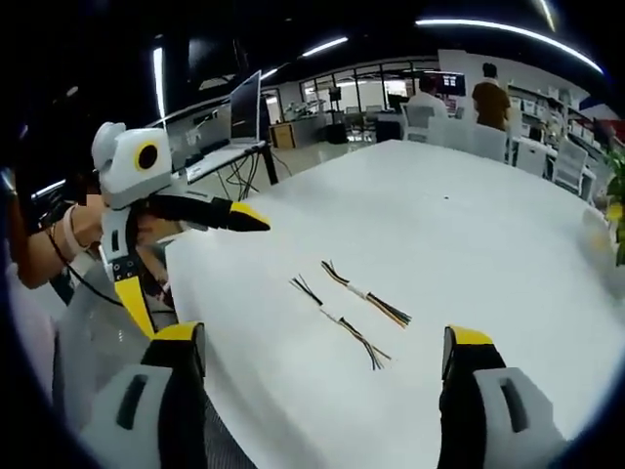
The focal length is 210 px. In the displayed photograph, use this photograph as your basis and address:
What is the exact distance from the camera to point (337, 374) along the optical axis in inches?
7.20

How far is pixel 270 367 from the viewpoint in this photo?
0.198 meters

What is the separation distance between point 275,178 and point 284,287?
25.36 inches

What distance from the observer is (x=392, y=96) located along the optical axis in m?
3.553

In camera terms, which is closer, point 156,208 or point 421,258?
point 156,208

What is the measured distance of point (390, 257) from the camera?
1.025 feet

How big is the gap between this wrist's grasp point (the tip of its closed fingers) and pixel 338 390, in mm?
109

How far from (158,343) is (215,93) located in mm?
5956

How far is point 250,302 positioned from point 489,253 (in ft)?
1.319

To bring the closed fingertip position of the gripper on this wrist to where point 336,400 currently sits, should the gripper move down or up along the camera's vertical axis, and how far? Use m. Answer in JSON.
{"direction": "down", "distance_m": 0.107}

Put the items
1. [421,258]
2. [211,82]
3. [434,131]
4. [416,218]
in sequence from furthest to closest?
[211,82], [434,131], [416,218], [421,258]

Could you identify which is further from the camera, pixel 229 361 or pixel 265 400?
pixel 229 361

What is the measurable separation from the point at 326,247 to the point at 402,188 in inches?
11.51

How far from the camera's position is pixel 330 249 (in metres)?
0.354

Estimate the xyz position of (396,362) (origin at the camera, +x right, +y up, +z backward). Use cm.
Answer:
(8.3, -13.4, -18.0)

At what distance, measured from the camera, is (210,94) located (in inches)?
150.19

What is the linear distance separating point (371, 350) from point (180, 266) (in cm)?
42.0

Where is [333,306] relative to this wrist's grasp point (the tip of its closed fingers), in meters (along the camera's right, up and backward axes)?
(0.007, -0.034, -0.131)

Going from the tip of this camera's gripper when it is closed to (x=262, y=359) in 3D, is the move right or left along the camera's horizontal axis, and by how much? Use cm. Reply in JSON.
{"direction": "left", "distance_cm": 7.9}

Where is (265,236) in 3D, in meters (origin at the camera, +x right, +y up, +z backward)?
(-0.112, 0.001, -0.420)

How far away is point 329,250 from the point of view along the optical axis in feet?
1.156

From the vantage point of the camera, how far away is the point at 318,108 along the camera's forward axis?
4.508m

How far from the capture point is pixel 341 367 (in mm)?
189

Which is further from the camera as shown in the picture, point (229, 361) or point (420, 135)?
point (420, 135)

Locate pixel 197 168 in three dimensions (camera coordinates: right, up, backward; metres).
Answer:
(-0.407, 0.231, -0.579)

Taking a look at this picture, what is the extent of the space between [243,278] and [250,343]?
0.125 meters

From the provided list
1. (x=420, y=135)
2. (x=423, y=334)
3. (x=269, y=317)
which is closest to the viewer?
(x=423, y=334)
